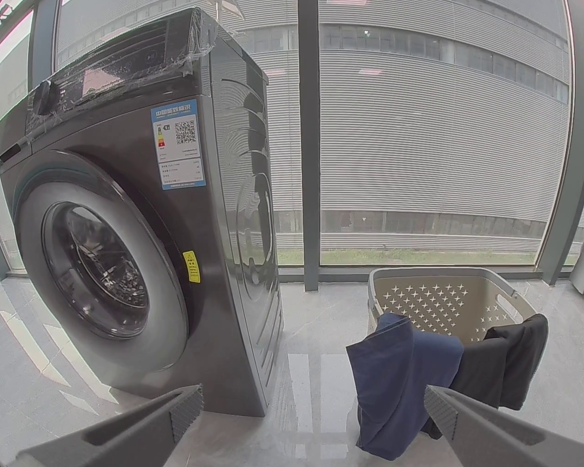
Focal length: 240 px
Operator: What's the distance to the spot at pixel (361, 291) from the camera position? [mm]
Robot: about 1073 millimeters
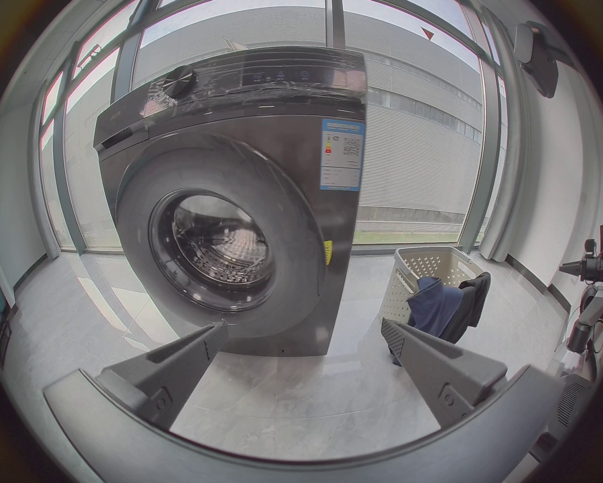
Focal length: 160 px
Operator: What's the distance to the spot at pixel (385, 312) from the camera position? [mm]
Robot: about 629 millimeters
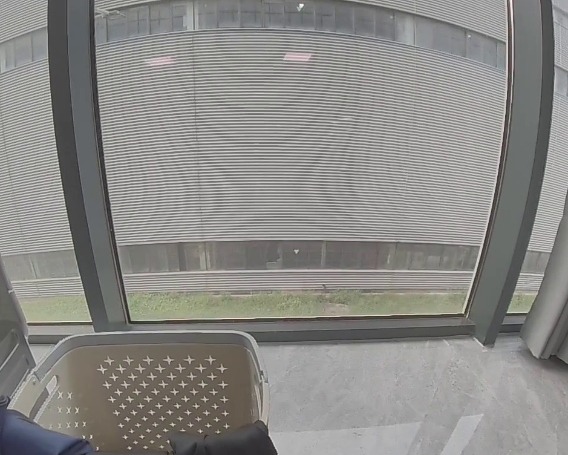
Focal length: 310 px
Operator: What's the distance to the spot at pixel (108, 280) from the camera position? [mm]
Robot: about 957 millimeters
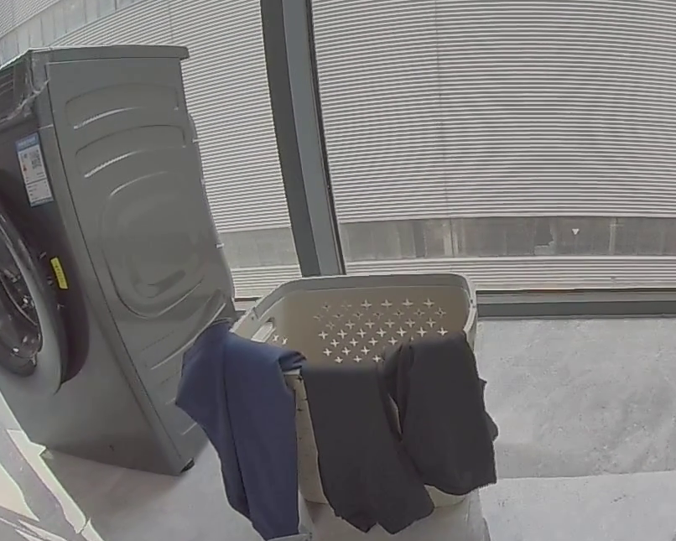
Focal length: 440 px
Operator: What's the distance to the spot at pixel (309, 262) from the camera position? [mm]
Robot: about 1337 millimeters
